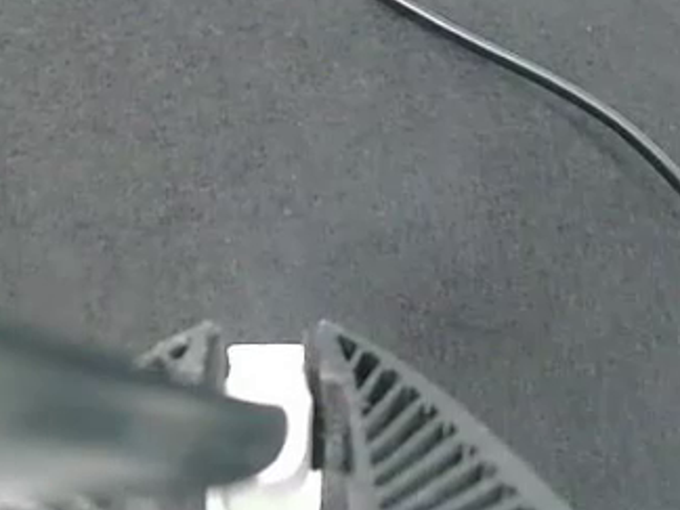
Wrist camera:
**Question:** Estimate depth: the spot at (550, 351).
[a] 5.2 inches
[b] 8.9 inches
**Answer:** b

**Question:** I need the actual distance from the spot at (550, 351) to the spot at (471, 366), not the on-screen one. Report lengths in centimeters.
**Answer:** 2.0 centimeters

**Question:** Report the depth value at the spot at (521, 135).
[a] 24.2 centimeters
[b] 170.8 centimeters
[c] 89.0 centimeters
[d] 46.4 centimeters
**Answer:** a

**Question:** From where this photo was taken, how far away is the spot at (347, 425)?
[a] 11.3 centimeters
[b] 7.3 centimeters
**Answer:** a

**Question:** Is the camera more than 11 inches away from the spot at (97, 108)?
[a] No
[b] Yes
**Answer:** a

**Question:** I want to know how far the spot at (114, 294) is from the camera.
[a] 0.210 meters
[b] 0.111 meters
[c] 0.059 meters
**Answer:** a

